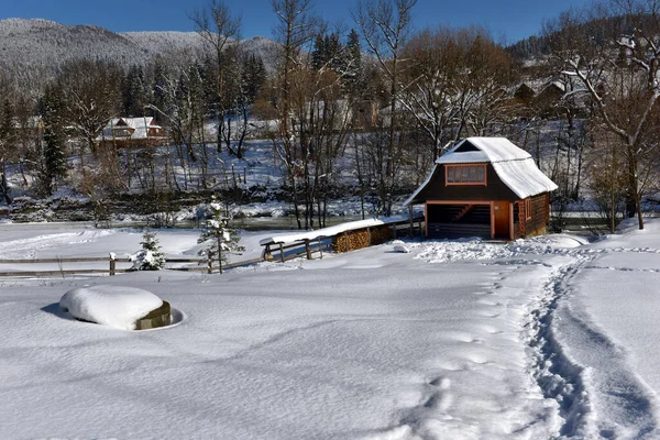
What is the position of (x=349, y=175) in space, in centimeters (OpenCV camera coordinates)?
(194, -449, 5284)

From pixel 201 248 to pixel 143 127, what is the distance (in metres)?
47.2

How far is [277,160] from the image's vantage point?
5591 cm

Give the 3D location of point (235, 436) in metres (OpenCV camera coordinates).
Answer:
(-0.82, 1.87, 4.54)

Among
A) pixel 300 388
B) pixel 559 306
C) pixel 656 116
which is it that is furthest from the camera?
pixel 656 116

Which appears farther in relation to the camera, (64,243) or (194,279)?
(64,243)

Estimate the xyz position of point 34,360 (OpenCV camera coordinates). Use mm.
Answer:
(-3376, 1603, 5988)

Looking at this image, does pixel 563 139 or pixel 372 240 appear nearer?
pixel 372 240

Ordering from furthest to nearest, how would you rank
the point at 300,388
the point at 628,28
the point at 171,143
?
the point at 171,143 → the point at 628,28 → the point at 300,388

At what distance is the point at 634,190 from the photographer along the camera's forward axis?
86.0 ft

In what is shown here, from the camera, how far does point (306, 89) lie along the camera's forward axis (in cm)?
3375

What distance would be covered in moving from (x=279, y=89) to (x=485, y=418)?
31471 mm

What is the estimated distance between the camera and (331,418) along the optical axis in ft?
16.2

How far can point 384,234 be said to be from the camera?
2691 cm

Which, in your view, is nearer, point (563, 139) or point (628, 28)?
point (628, 28)

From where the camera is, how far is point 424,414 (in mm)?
5172

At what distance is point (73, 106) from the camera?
6109cm

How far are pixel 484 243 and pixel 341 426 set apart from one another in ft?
65.8

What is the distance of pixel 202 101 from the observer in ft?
212

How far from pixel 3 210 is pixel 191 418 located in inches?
1999

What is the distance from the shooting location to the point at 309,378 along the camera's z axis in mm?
5852

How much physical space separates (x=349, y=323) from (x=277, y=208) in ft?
125

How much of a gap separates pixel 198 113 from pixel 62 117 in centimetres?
1670
